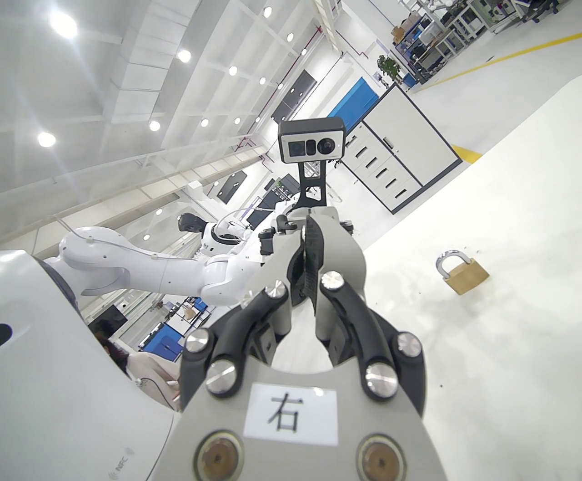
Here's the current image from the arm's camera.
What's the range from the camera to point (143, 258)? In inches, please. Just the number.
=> 18.1
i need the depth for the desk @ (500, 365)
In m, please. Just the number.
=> 0.195
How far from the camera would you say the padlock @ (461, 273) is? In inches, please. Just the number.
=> 10.6
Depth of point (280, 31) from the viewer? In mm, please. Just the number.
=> 4407
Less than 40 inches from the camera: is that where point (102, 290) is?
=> yes
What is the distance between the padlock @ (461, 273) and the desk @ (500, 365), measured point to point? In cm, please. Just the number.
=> 10.7
